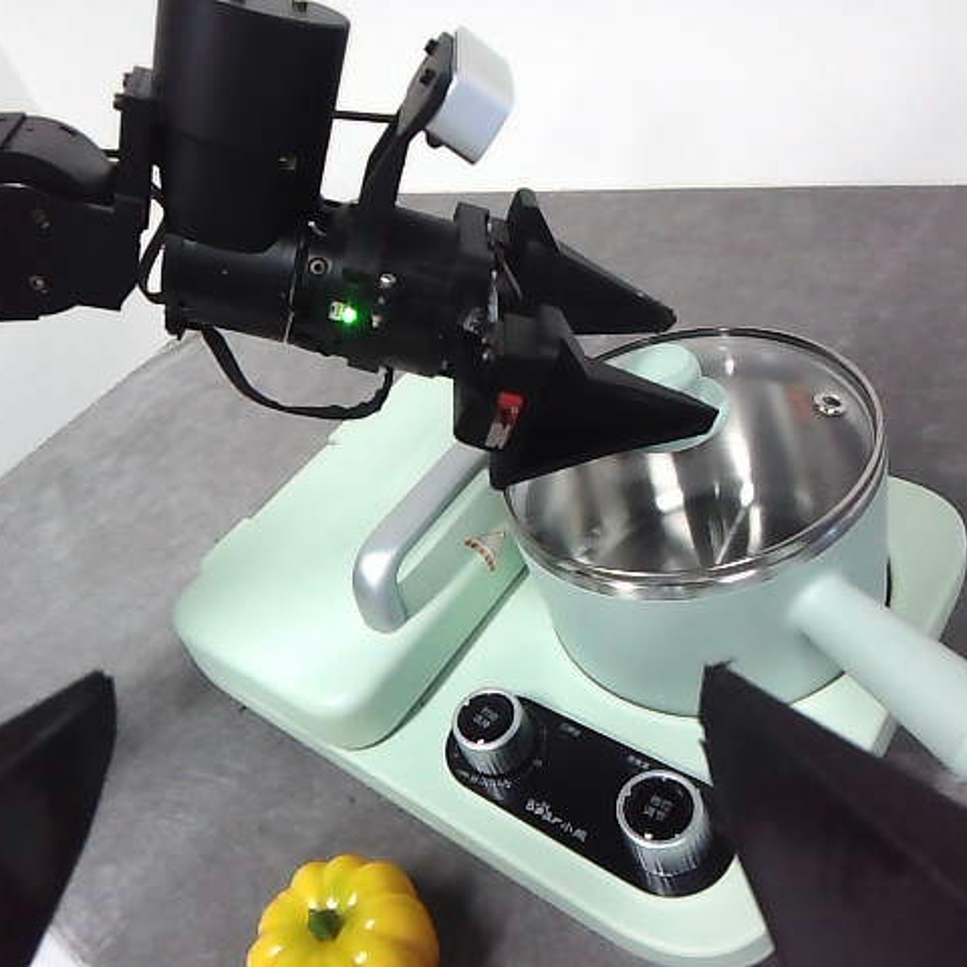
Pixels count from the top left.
> Do you know how far the fingertips are from the lid @ column 804, row 424?
31 centimetres
